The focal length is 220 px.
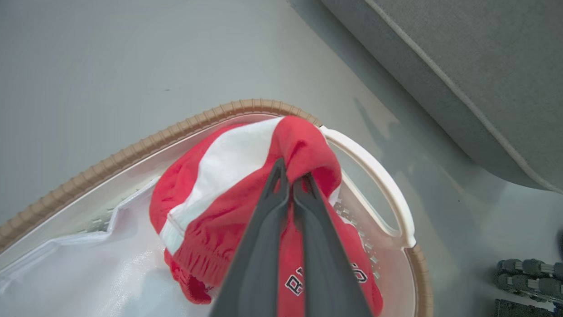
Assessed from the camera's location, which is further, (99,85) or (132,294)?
(99,85)

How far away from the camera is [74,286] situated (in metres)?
0.171

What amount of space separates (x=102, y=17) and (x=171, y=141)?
1.081 feet

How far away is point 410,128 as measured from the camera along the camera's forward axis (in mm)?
394

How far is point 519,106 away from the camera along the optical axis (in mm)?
232

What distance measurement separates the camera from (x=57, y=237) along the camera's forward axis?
14.7 cm

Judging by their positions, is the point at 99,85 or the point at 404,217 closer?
the point at 404,217

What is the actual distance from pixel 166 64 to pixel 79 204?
10.12 inches

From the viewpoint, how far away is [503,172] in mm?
310

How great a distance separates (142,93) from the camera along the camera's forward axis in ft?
1.018

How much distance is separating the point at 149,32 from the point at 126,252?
12.64 inches

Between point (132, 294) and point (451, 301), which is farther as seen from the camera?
point (451, 301)

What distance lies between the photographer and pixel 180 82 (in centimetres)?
32.7

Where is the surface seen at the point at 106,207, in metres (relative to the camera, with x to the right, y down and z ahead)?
(-0.130, 0.036, 0.163)

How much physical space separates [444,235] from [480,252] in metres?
0.074

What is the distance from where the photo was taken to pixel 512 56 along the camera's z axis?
212 millimetres

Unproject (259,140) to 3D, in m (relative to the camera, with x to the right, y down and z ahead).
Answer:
(-0.013, -0.011, 0.129)
